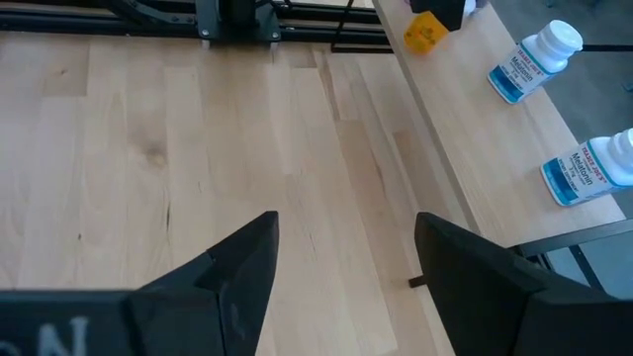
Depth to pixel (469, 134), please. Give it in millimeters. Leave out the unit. 341
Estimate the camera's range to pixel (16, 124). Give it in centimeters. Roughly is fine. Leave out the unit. 37
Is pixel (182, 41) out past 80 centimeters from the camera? no
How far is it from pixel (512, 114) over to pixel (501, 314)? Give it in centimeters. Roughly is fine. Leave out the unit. 38
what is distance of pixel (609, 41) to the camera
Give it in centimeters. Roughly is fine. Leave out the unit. 226
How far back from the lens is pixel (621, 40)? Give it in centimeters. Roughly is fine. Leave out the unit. 231
